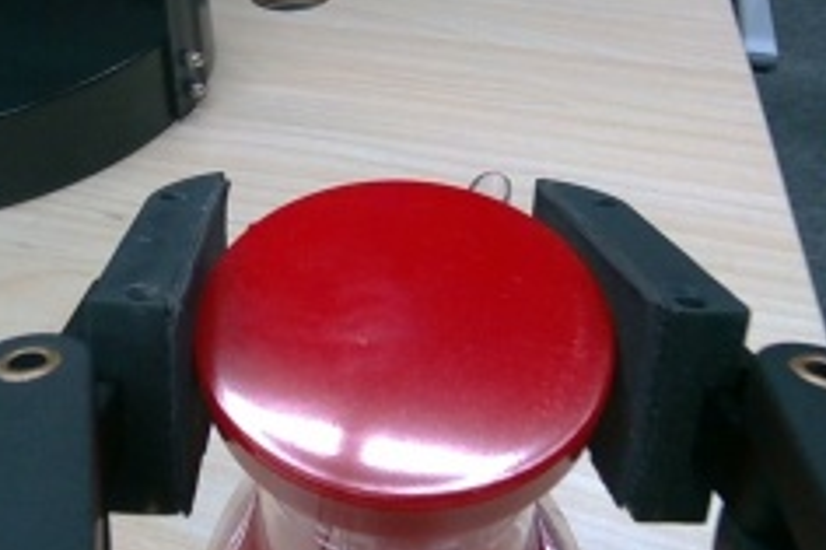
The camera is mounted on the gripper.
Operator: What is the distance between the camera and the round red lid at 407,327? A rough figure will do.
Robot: About 0.07m.
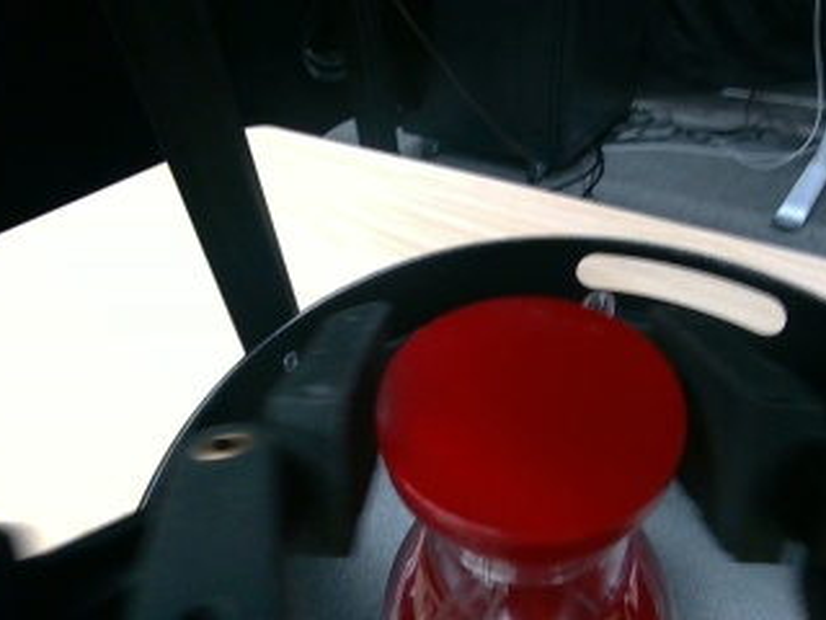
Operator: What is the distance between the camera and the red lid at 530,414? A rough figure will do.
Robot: About 0.07m.
